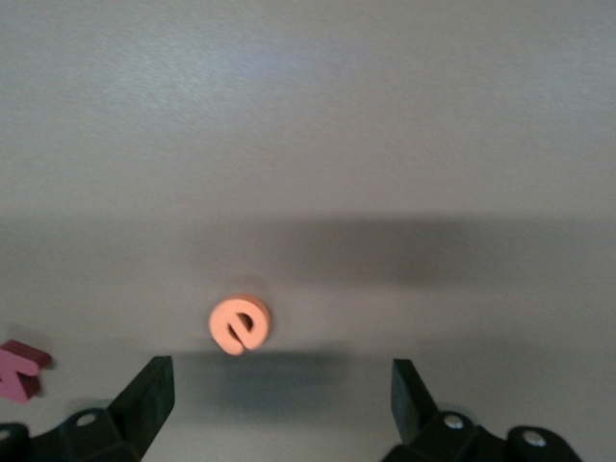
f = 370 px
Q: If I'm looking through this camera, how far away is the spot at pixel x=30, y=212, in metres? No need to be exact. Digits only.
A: 0.16
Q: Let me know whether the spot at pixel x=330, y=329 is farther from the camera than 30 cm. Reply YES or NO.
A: NO
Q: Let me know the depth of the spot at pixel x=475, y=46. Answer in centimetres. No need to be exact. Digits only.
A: 15
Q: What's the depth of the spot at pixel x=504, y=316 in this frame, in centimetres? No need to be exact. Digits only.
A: 17
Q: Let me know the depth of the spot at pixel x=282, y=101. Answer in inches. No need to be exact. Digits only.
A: 6
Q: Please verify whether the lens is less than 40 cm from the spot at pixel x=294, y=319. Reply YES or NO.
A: YES
